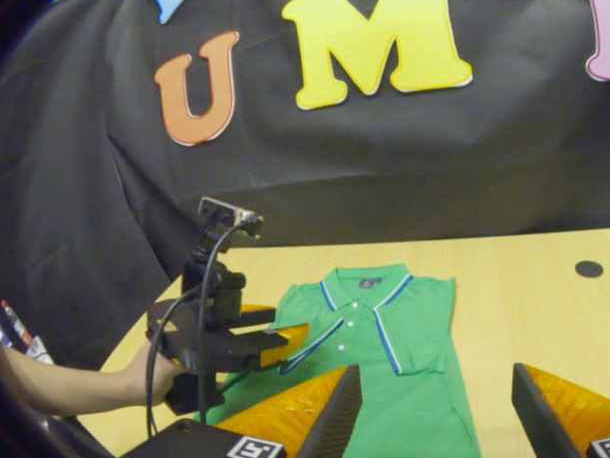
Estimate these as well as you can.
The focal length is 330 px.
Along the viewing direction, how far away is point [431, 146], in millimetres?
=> 546 mm
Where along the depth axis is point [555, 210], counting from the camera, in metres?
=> 0.501 m
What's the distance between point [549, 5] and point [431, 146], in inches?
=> 15.8 in
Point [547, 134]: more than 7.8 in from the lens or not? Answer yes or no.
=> Yes
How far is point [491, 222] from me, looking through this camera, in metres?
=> 0.580 m
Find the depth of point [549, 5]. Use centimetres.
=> 30.3 cm
